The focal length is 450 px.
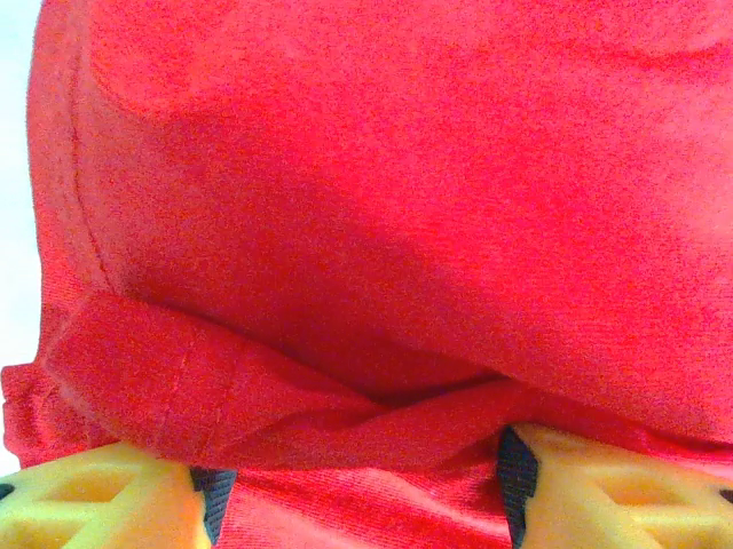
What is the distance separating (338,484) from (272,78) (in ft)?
0.25

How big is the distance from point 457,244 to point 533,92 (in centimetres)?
2.4

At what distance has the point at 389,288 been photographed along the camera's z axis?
0.235 feet

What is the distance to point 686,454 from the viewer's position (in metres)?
0.08

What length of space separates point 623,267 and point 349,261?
4.2 centimetres

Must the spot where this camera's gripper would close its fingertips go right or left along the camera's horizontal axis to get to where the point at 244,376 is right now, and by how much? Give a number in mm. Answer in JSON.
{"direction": "left", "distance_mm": 19}

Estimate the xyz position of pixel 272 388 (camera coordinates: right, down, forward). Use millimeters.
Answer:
(-14, 18, 73)

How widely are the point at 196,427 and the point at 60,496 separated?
0.02 metres

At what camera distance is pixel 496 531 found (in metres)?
0.09

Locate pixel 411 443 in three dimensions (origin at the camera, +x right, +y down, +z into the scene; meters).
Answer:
(0.009, 0.028, 0.075)

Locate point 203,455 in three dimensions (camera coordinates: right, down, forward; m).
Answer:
(-0.024, 0.027, 0.069)

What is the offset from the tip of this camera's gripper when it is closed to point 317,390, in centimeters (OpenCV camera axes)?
(-0.8, -1.5, -1.8)

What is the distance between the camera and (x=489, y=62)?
0.205 ft

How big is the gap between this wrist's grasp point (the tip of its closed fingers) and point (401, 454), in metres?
0.02

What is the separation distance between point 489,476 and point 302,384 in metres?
0.05

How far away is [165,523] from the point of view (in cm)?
6.7

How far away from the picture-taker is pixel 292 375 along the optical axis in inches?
2.98

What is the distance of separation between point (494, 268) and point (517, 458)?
39mm

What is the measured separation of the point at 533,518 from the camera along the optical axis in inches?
3.04

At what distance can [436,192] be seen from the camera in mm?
66

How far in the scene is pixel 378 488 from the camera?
0.298 ft
